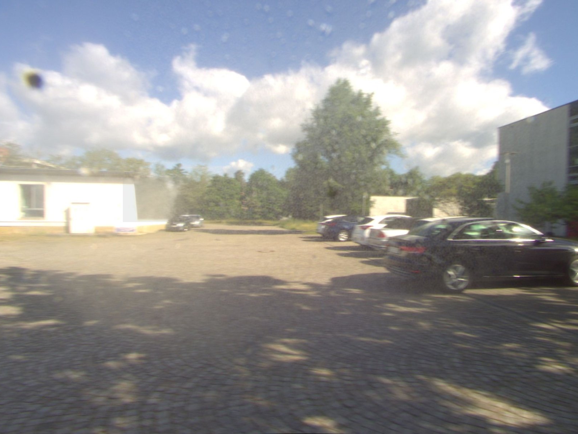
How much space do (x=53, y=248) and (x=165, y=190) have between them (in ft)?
66.9

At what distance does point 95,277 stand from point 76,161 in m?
72.5

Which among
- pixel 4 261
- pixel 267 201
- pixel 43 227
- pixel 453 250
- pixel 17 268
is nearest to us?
pixel 453 250

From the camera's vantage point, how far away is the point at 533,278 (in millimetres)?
6979

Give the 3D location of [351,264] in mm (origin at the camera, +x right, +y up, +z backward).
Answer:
(2004, -1447, -11242)

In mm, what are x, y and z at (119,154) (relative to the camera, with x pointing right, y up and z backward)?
(-34287, 12147, -73636)

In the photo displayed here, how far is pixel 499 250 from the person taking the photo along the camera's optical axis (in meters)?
6.86

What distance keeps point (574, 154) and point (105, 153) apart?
7568 centimetres

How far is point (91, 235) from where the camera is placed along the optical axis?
23181 mm

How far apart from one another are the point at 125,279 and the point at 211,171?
70392mm

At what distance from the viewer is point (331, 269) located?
10150mm

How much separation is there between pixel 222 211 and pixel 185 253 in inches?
2347

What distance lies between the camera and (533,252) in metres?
6.91

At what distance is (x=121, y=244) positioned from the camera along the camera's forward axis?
730 inches

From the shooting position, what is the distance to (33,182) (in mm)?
24762

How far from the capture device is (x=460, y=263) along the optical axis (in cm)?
676

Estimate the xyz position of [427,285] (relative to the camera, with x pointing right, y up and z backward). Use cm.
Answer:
(311, -148, -782)

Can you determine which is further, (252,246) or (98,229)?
(98,229)

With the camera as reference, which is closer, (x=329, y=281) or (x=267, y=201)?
(x=329, y=281)

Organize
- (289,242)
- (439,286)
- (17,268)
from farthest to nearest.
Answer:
(289,242), (17,268), (439,286)

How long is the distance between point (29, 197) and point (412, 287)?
28045 millimetres

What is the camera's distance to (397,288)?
296 inches

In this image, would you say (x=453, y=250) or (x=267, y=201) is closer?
(x=453, y=250)
